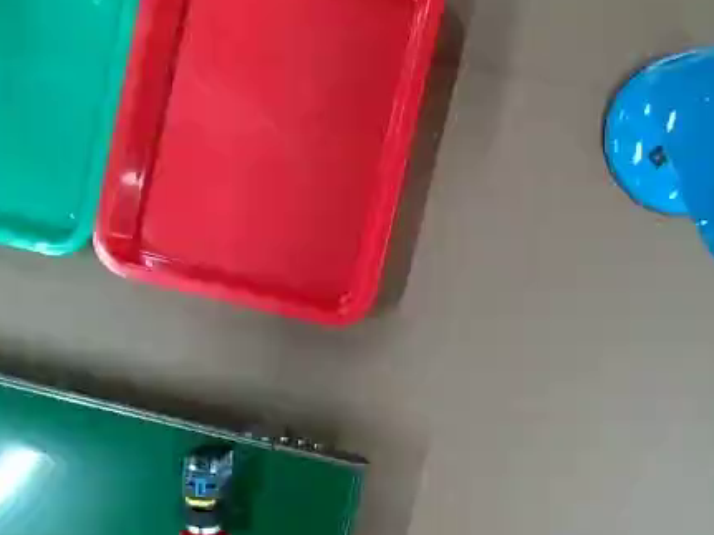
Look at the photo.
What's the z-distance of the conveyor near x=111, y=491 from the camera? 55.2 cm
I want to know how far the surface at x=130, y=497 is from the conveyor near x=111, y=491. 1.7 cm
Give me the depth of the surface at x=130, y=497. 55.0 cm
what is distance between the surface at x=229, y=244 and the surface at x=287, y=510 24.8 cm
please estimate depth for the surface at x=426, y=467 58.7 cm
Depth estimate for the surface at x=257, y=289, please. 59.4 cm
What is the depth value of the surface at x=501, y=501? 57.8 cm
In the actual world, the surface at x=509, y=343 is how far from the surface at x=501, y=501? 14.9 cm
